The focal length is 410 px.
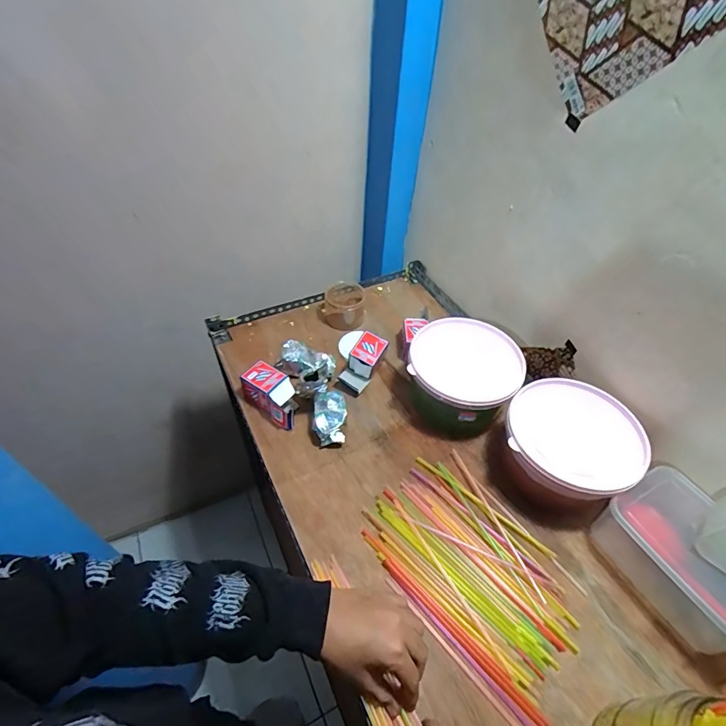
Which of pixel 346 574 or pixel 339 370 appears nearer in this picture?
pixel 346 574

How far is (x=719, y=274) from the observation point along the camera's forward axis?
47.4 cm

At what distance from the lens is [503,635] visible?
498 millimetres

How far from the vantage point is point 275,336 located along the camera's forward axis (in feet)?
2.764

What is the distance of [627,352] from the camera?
0.602 metres

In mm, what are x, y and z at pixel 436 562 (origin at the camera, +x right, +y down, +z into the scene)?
(98, 266, 542)

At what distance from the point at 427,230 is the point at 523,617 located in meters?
0.770

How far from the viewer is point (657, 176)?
0.498 metres

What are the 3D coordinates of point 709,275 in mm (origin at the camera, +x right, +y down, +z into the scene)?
(412, -104, 484)

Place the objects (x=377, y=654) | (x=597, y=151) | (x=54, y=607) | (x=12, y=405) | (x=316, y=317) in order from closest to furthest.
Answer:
1. (x=54, y=607)
2. (x=377, y=654)
3. (x=597, y=151)
4. (x=316, y=317)
5. (x=12, y=405)

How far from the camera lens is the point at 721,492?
530 millimetres

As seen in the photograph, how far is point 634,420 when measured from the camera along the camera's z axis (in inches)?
23.31

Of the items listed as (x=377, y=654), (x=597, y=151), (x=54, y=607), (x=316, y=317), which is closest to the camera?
(x=54, y=607)

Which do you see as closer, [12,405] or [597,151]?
[597,151]

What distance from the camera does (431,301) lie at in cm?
99.5

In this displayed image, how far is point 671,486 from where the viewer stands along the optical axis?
1.810 feet

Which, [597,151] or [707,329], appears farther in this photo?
[597,151]

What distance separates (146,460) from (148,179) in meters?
1.064

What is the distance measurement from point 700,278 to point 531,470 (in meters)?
0.318

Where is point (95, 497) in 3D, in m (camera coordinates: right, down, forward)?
(-0.929, 0.468, 1.411)

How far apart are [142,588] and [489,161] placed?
80.5cm

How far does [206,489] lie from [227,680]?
0.616m

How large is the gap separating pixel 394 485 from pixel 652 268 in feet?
1.549
